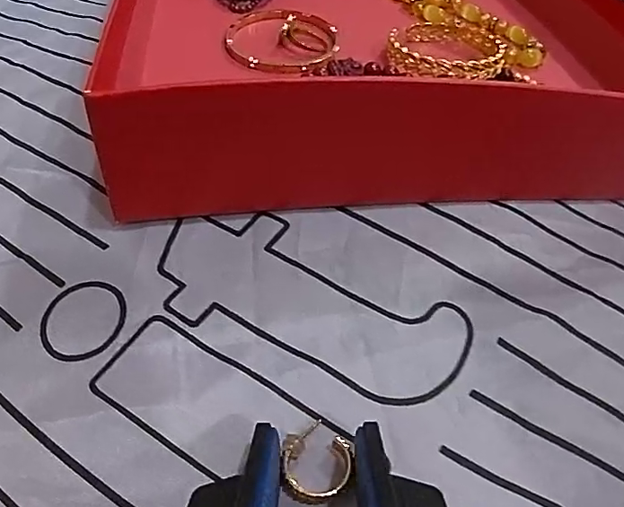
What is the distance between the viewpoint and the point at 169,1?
28.0cm

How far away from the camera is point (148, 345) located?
0.143 metres

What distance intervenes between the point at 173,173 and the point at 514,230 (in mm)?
113

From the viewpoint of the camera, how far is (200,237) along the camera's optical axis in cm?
16.9

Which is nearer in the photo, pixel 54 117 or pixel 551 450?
pixel 551 450

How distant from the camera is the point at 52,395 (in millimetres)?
130

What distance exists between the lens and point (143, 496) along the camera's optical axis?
0.117m

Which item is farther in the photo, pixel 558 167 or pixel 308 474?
pixel 558 167

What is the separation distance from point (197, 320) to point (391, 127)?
77mm

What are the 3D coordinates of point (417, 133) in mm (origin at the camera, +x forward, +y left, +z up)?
(157, -31, 35)

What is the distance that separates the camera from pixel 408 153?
0.164m

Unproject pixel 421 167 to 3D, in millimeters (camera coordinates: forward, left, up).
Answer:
(169, -34, 27)

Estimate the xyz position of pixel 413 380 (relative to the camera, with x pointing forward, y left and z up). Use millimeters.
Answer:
(143, -27, -33)

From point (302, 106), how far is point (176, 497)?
0.104 metres

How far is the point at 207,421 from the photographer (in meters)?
0.131

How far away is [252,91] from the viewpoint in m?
0.138

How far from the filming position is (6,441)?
0.395 ft

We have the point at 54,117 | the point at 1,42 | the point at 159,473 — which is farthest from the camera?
the point at 1,42

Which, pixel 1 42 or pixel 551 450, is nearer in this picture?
pixel 551 450

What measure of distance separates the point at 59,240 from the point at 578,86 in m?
0.252

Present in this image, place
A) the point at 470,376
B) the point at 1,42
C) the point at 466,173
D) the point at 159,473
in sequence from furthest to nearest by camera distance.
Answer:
the point at 1,42
the point at 466,173
the point at 470,376
the point at 159,473

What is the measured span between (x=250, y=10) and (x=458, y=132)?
169 millimetres

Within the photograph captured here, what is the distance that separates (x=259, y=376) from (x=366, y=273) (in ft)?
0.154
